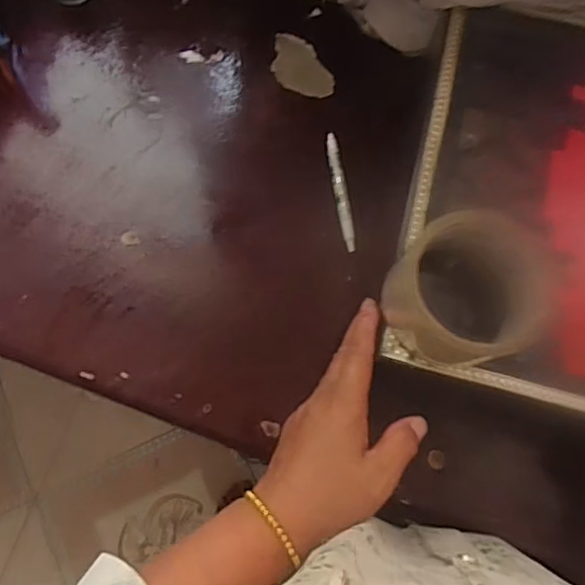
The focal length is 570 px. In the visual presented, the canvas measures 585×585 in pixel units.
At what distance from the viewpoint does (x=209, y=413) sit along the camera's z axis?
0.496 meters

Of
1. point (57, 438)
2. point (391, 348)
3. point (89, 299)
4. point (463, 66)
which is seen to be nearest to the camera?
point (391, 348)

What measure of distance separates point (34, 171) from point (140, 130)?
4.30 inches

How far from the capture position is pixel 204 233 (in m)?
0.532

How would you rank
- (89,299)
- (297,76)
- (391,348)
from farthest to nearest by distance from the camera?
(297,76) → (89,299) → (391,348)

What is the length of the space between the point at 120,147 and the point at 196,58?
0.125 meters

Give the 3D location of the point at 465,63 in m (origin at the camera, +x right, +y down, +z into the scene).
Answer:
(0.137, -0.182, 0.452)

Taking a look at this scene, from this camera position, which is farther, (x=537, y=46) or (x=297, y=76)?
(x=297, y=76)

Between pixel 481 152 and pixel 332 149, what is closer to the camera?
pixel 481 152

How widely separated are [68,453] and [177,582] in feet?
3.421

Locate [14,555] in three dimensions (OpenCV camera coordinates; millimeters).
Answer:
(-571, 536, 1178)

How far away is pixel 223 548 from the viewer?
1.074ft

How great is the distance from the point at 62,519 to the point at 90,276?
0.904 m

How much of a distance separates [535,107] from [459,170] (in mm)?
83

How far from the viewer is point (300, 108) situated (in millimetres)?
567

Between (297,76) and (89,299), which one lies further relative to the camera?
(297,76)

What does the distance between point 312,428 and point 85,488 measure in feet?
3.409

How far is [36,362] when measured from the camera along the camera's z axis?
495mm

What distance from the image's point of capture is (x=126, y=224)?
0.528 meters

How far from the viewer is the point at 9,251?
516 mm

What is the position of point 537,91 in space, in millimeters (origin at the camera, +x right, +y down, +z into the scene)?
(190, -156, 447)

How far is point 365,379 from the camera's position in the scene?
14.94 inches

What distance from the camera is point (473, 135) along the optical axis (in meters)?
0.434
